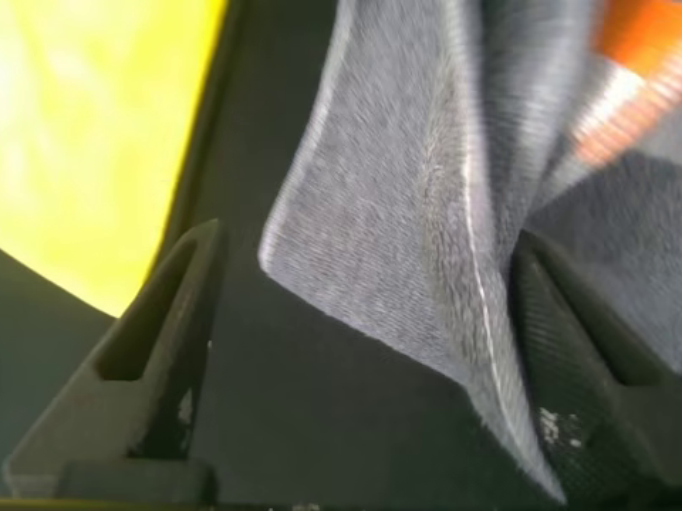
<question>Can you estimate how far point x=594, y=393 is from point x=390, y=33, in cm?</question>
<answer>~17.4 cm</answer>
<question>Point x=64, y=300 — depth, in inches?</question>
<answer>~12.3 in</answer>
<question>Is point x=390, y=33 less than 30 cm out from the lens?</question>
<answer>yes</answer>
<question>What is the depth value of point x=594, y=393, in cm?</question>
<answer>~7.9 cm</answer>
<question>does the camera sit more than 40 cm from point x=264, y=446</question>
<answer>no</answer>
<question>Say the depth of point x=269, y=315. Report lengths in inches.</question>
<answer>~9.8 in</answer>
